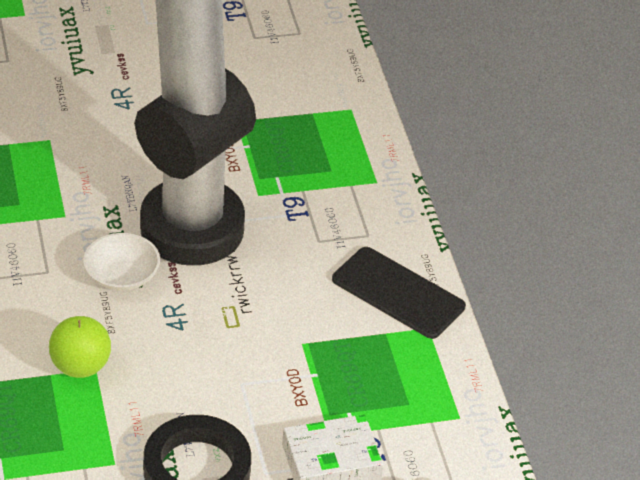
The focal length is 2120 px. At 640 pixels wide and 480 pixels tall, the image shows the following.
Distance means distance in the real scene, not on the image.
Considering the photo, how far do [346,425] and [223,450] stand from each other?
134 mm

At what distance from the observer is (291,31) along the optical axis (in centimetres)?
276.7

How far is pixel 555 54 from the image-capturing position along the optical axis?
383.8 centimetres

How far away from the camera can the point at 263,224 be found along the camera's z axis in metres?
2.51

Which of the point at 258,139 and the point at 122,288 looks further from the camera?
the point at 258,139

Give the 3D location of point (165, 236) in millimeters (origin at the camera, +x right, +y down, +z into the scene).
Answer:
(-177, -4, 2433)

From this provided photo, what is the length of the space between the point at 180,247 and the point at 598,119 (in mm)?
1461

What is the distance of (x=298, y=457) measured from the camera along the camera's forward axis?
2.22 m

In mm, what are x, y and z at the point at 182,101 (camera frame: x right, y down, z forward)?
(-150, -151, 2310)

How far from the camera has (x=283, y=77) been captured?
2.70 m

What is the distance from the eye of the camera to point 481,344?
2.39 m

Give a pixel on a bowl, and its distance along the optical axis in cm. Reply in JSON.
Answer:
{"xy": [121, 261], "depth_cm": 244.4}

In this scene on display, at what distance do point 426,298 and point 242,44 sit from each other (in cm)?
50.1

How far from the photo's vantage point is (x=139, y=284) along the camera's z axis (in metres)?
2.39

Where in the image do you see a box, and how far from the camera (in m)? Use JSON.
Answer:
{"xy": [333, 450], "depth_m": 2.231}

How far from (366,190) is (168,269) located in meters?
0.28

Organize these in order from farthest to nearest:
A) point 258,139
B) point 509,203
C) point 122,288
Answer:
point 509,203 → point 258,139 → point 122,288

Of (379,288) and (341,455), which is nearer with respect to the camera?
(341,455)

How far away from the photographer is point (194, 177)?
238.3cm
